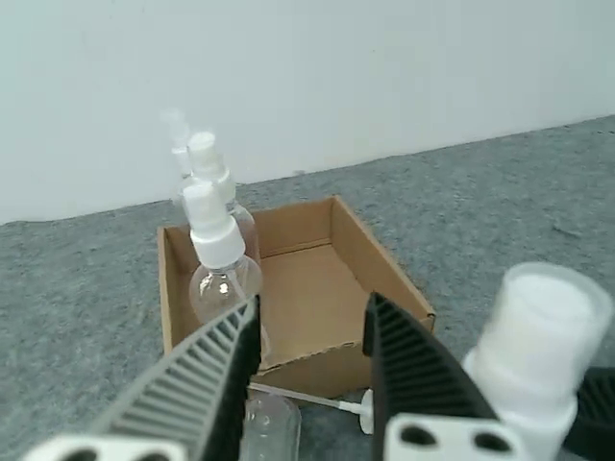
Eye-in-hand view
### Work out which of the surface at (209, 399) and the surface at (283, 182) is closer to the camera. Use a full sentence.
The surface at (209, 399) and the surface at (283, 182) differ in depth, and the closer of them is the surface at (209, 399).

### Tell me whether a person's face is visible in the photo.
No, there isn't one.

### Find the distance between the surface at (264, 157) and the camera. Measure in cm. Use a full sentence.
The z-distance from the camera to the surface at (264, 157) is 50.1 centimetres.

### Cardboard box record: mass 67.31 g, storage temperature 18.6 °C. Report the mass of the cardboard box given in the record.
The recorded mass of the cardboard box is 67.31 g.

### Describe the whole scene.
A cardboard box sits on a grey, felt-like surface in front of a plain pale wall, with clear bottles with white tops standing at its left side. Dark gripper fingers reach in from the bottom of the view, and a clear container and a thin white tube with a white cap-like end lie near the front of the box. Another white, blurry object is close to the camera on the right.

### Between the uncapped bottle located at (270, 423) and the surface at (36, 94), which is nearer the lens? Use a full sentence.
Of the surface at (36, 94) and the uncapped bottle located at (270, 423), the lower depth value goes to the uncapped bottle located at (270, 423).

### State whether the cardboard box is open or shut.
The cardboard box is open at the top.

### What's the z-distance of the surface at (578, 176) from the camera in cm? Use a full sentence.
Measured from the camera, the surface at (578, 176) is 51.4 centimetres away.

